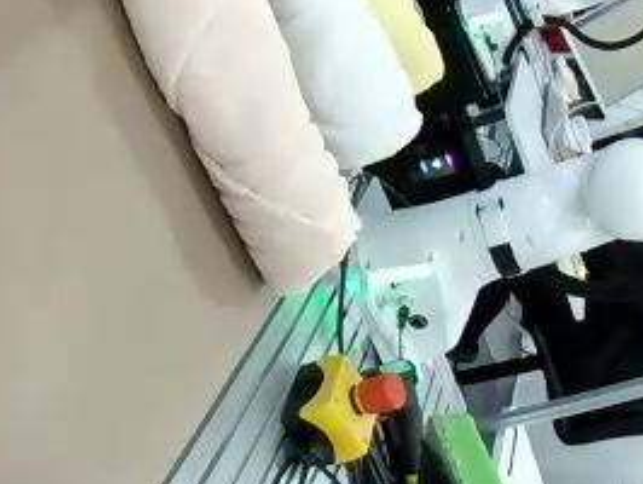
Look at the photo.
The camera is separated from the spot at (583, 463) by 3168 mm.
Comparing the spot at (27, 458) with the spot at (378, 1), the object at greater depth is the spot at (378, 1).
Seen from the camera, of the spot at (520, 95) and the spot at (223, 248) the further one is the spot at (520, 95).
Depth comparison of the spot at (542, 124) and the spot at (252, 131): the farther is the spot at (542, 124).
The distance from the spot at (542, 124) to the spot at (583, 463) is 1476 mm.
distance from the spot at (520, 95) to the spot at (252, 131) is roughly 1799 mm
